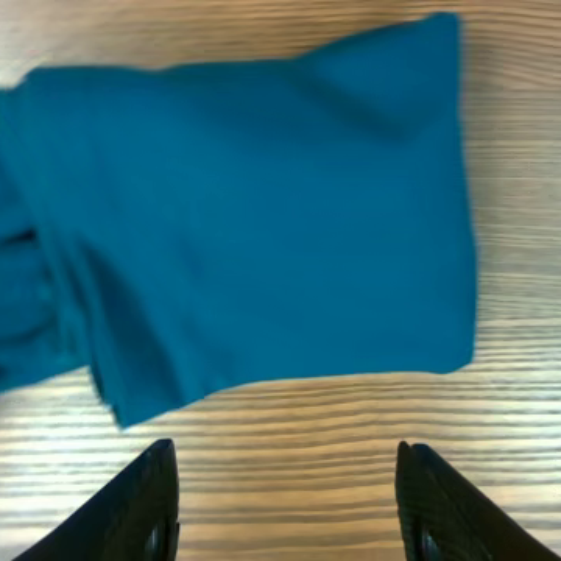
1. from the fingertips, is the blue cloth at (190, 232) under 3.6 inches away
No
